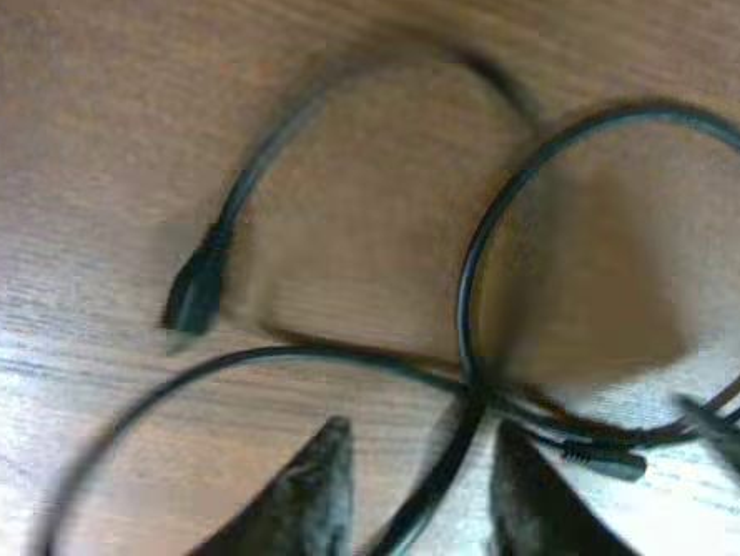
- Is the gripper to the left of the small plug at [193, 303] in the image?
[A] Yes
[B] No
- B
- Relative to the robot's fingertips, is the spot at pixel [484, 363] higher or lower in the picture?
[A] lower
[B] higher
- B
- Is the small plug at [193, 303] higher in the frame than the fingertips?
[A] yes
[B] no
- A
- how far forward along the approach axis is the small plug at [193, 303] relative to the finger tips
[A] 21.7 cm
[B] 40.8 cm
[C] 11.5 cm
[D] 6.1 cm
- C
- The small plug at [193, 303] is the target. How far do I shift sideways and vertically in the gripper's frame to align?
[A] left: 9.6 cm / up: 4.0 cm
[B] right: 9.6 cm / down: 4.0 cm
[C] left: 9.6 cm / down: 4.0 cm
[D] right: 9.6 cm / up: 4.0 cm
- C
